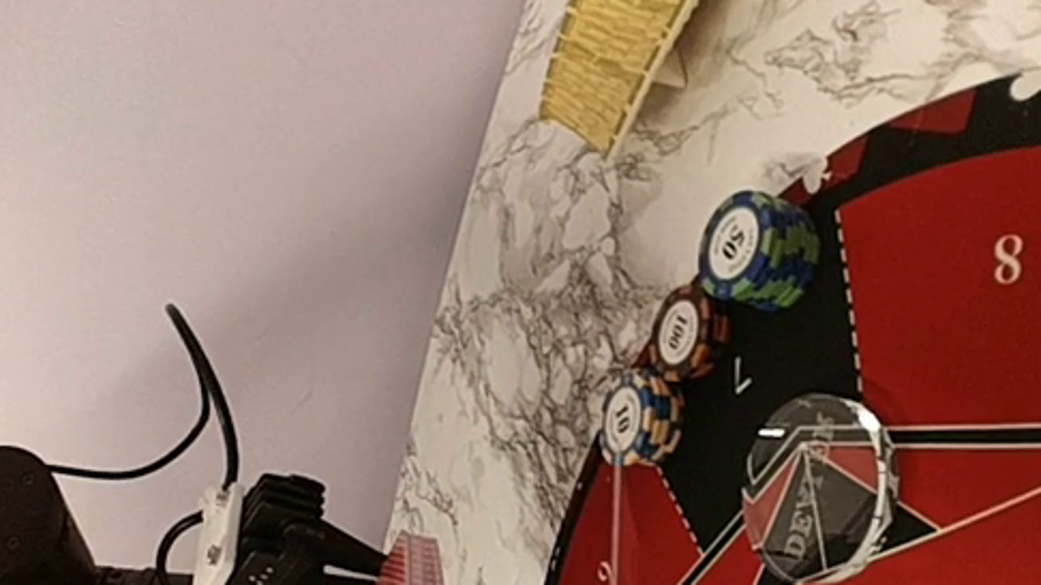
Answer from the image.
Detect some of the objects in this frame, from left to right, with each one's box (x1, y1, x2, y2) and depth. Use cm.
- green blue poker chip: [600, 369, 683, 467], 30.1 cm
- green blue poker chip: [700, 191, 820, 311], 24.1 cm

